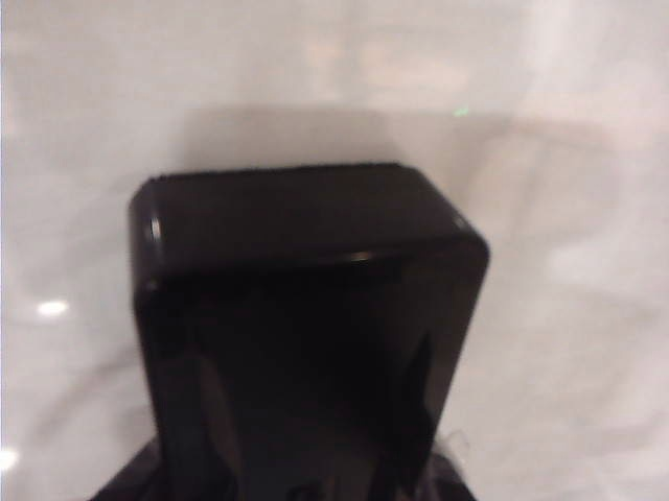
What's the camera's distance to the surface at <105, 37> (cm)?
7.2 centimeters
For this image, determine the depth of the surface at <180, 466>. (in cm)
8.1 centimeters
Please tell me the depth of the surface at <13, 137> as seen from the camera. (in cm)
7.6 centimeters
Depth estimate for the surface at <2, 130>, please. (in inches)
3.0 inches
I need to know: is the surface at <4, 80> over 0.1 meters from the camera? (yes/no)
no
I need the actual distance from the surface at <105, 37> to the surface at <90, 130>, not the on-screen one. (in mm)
15 millimeters
